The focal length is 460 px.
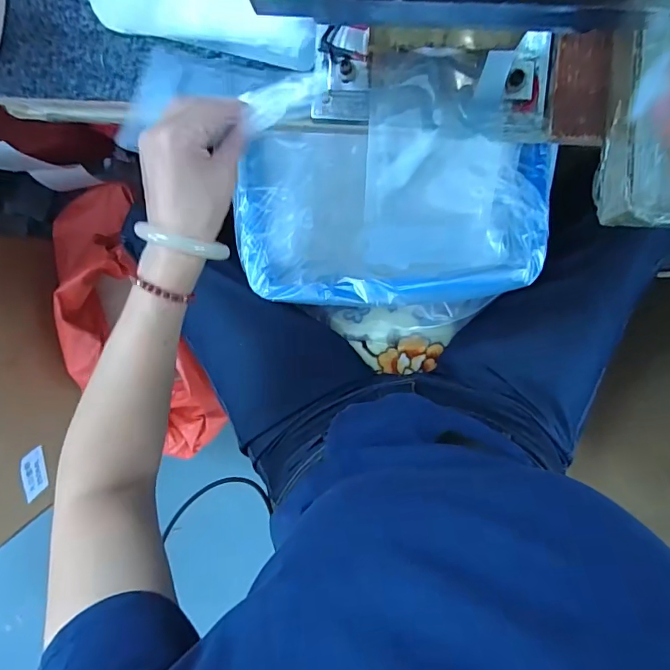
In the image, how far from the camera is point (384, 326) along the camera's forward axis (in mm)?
633

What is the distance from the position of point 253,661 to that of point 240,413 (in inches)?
15.76

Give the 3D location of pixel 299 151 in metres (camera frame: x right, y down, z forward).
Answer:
(-0.045, -0.233, 0.579)

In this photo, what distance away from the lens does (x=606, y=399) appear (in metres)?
0.713

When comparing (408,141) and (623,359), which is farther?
(623,359)

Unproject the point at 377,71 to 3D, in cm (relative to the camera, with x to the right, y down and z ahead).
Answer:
(3.3, -20.1, 34.8)

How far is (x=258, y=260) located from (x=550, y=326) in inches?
14.37

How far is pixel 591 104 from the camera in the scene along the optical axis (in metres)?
0.385

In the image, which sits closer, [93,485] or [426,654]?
[426,654]

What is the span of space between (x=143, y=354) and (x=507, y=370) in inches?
16.46

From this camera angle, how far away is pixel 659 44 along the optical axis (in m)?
0.365

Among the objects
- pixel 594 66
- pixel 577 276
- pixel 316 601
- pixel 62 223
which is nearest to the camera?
pixel 316 601

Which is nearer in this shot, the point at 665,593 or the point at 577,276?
the point at 665,593

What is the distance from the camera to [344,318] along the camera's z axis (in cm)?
65.7

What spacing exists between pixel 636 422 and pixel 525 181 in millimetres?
399

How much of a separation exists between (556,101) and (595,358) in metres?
0.297

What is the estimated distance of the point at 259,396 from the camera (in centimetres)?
58.1

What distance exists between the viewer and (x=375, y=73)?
0.349 m

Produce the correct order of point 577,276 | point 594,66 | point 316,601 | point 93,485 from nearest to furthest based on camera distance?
point 316,601 < point 93,485 < point 594,66 < point 577,276

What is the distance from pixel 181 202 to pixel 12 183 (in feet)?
3.359

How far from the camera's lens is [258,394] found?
581 mm

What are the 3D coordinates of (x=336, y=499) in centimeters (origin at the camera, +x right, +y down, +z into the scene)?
(0.1, 9.3, 25.7)

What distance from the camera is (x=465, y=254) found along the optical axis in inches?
23.69
